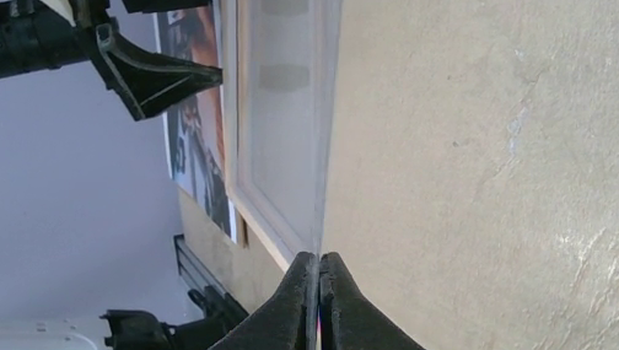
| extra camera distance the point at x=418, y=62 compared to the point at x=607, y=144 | 8.4 centimeters |
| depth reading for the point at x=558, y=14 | 18.5 centimeters |
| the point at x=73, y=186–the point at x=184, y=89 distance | 43.3 centimeters |
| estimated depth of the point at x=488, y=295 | 23.6 centimeters |
